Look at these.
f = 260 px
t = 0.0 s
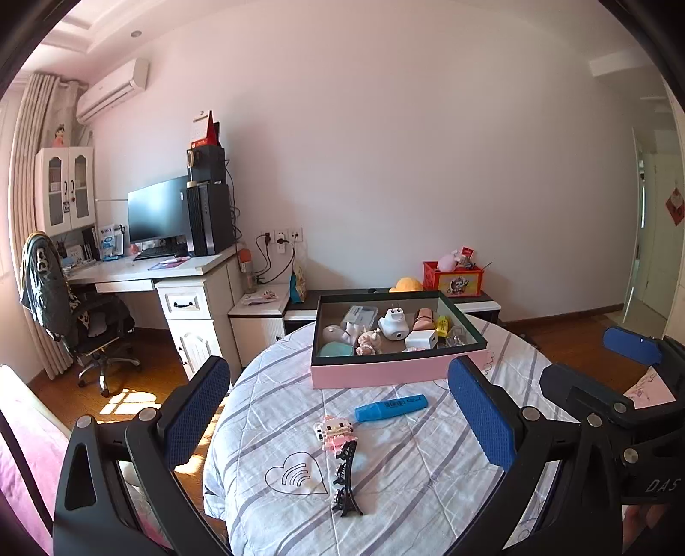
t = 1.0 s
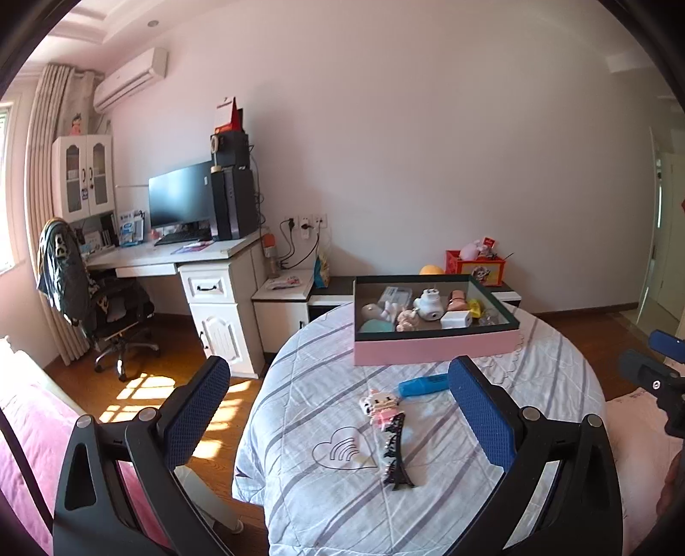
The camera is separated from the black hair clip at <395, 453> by 22.6 cm.
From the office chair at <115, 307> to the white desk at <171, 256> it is 60.2 cm.
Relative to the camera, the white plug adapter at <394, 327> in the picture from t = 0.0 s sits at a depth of 47.9 cm.
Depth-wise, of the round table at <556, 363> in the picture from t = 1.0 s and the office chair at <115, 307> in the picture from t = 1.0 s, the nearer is the round table.
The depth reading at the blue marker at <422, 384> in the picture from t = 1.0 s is 32.0 cm.
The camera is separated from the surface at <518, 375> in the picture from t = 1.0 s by 31.4 cm.
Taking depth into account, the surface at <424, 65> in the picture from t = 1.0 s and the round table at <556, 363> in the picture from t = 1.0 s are 169.3 cm apart.
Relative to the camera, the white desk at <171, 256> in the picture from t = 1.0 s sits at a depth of 112.4 cm.
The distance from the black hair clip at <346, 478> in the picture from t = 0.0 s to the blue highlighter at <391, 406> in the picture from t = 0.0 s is 12.5 cm.
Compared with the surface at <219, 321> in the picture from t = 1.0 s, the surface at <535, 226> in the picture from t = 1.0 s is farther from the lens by 19.6 cm.
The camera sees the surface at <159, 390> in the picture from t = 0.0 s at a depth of 123.3 cm.
